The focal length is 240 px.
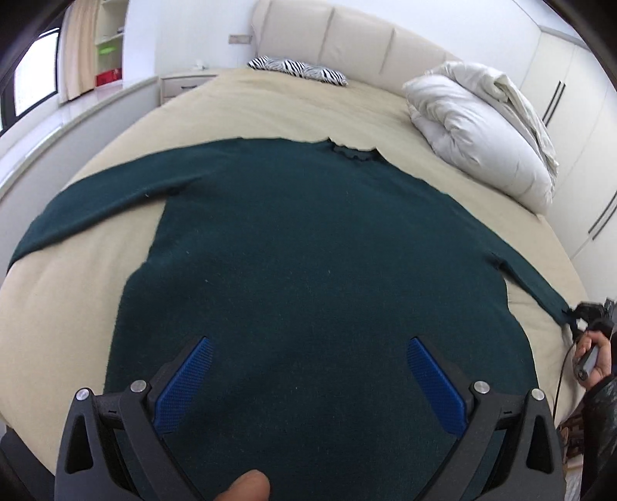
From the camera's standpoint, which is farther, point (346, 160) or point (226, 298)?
point (346, 160)

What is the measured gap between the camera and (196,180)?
0.246 meters

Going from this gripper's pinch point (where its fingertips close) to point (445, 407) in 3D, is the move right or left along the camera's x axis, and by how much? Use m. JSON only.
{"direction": "right", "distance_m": 0.053}

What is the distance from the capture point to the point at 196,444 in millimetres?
106

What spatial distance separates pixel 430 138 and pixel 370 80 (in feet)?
3.609

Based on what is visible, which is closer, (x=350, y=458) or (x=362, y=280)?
(x=350, y=458)

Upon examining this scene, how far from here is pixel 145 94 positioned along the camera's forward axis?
96.4cm

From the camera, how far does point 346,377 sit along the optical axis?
0.160m

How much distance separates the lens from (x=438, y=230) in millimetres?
307

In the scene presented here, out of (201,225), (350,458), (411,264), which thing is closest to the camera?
(350,458)

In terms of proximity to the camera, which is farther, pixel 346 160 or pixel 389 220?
pixel 346 160

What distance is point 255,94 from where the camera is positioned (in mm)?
567

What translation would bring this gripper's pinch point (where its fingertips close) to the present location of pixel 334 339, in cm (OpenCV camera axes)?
(2.0, 2.3, 4.6)

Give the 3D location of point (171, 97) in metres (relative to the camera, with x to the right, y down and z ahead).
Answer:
(-0.986, -1.203, 1.153)

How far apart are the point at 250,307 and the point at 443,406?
147mm

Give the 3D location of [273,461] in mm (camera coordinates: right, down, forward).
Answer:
(-22, 127, 112)

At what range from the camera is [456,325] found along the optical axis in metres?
0.212

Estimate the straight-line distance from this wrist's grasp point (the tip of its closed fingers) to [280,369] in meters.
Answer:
0.049

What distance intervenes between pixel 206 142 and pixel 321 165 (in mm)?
197

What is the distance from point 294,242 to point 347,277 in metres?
0.059

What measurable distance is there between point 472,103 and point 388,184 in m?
0.537

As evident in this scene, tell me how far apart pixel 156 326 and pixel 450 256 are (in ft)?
1.104

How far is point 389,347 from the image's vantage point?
18.2 cm

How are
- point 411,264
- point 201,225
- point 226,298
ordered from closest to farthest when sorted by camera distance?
point 226,298
point 201,225
point 411,264

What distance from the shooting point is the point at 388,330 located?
191mm

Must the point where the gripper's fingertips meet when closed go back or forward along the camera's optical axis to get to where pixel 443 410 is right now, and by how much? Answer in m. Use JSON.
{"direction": "back", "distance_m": 0.062}

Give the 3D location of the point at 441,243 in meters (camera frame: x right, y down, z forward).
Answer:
(0.184, -0.030, 0.289)
